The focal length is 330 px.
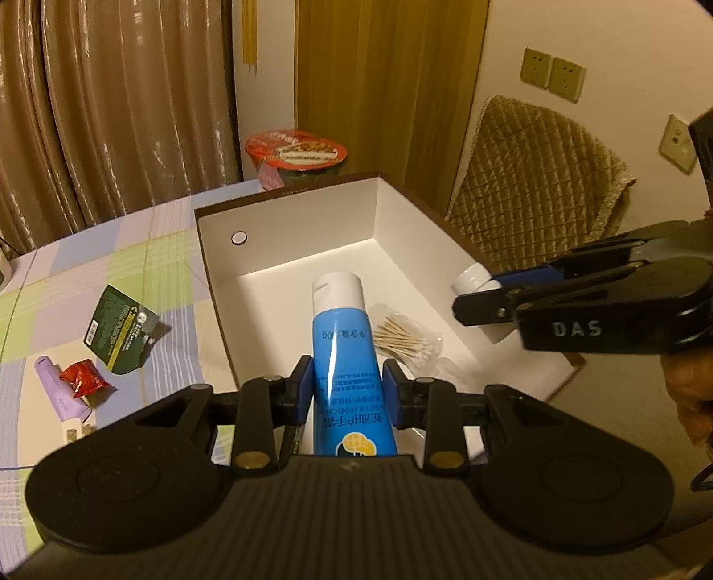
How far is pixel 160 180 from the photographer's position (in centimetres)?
132.6

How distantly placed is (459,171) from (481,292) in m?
0.886

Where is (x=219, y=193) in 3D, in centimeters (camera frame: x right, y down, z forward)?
(-25.8, -17.9, 60.1)

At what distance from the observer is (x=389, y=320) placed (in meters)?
0.385

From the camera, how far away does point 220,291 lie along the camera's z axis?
0.417 meters

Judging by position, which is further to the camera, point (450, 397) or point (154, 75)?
point (154, 75)

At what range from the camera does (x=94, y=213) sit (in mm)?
1197

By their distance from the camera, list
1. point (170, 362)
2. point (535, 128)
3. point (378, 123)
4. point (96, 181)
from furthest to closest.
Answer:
point (96, 181), point (378, 123), point (535, 128), point (170, 362)

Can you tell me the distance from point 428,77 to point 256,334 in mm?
719

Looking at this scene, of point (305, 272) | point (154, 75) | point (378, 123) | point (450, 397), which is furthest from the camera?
point (154, 75)

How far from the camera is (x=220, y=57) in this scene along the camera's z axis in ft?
3.434

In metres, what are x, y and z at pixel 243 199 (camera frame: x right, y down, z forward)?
(-0.128, -0.101, 0.371)

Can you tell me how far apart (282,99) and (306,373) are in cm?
73.1

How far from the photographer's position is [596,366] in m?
0.663

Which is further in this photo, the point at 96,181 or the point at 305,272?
the point at 96,181

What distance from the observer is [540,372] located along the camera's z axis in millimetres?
263

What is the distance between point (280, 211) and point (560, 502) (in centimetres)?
40.4

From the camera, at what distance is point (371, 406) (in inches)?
5.21

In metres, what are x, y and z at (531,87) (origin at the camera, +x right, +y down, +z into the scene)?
(0.437, -0.477, 0.611)

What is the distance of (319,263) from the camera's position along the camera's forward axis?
0.464m

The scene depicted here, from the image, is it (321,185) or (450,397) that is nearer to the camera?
(450,397)

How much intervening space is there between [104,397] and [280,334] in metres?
0.233

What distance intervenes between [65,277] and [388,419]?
58.5 centimetres
